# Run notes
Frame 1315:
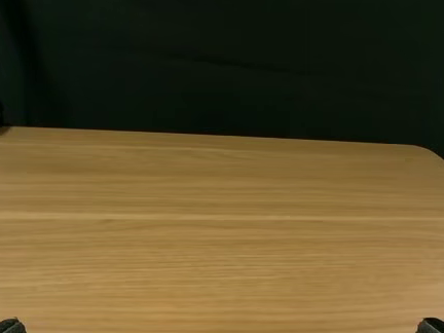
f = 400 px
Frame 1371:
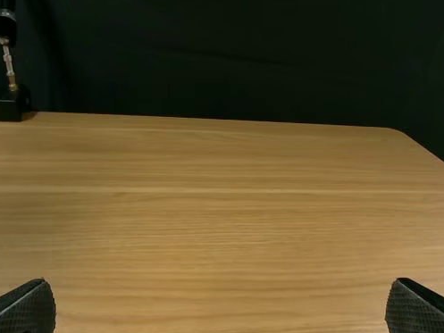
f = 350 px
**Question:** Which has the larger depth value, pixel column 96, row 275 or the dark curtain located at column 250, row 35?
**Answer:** dark curtain located at column 250, row 35

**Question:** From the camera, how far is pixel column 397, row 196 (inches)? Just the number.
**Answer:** 18.3

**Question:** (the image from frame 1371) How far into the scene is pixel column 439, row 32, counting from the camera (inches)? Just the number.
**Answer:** 26.7

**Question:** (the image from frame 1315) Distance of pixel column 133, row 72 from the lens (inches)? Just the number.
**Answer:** 26.5

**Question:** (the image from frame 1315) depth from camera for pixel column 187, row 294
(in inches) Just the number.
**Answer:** 12.6

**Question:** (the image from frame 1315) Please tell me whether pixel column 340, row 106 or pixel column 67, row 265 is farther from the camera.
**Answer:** pixel column 340, row 106

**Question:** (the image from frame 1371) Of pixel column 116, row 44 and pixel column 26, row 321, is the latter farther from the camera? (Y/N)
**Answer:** N

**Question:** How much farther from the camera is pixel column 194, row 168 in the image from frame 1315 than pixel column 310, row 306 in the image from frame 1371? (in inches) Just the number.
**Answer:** 9.3

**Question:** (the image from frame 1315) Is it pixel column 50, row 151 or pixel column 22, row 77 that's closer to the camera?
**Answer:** pixel column 50, row 151

